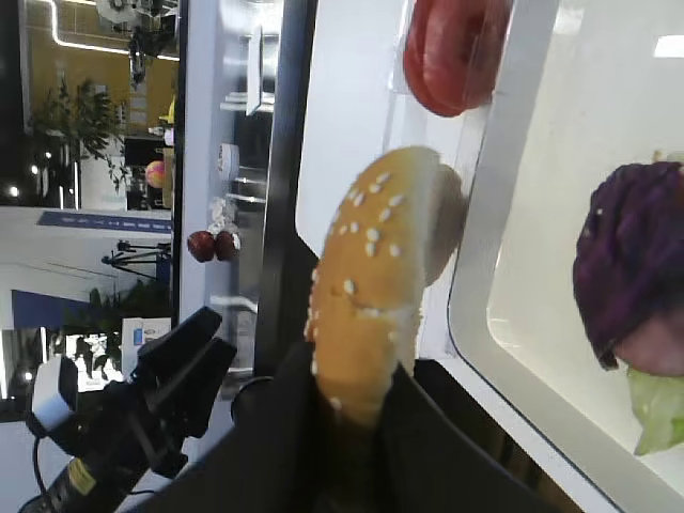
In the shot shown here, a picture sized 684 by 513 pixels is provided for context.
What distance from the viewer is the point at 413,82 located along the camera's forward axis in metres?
0.343

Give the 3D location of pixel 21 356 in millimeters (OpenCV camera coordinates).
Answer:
(-3048, 1095, 4966)

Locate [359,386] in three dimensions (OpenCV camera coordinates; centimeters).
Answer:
(0.3, 2.5, 9.0)

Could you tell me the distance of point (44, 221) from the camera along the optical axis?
5.105m

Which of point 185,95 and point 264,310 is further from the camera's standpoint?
point 185,95

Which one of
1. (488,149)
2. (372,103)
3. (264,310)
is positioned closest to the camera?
(488,149)

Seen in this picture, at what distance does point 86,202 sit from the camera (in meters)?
5.385

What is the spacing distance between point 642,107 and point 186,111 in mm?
1436

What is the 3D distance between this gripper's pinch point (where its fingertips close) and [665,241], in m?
0.132

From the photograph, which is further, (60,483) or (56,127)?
(56,127)

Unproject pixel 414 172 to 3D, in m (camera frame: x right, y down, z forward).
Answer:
(0.013, -0.013, 0.100)

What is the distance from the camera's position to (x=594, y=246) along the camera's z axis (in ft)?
0.686

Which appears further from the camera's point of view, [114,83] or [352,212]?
[114,83]

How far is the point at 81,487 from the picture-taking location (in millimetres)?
430

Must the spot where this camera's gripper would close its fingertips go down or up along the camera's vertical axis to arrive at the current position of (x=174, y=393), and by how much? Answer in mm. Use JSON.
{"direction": "down", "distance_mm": 88}

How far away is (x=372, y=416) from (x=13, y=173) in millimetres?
6253

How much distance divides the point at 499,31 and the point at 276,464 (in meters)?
0.307

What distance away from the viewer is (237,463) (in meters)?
0.072

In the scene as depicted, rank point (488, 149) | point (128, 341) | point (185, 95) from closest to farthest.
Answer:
point (488, 149), point (185, 95), point (128, 341)

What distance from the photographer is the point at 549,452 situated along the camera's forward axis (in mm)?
296

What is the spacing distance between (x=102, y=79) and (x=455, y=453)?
234.86 inches

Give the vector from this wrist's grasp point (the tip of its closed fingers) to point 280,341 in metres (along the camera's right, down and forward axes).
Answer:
(-0.117, 0.151, 0.831)

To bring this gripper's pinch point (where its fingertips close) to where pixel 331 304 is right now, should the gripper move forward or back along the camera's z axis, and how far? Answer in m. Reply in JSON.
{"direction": "back", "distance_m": 0.026}

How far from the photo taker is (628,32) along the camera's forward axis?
255 mm

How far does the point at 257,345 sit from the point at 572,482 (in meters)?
0.729

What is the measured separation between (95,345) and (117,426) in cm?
501.7

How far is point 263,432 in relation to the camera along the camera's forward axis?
80 mm
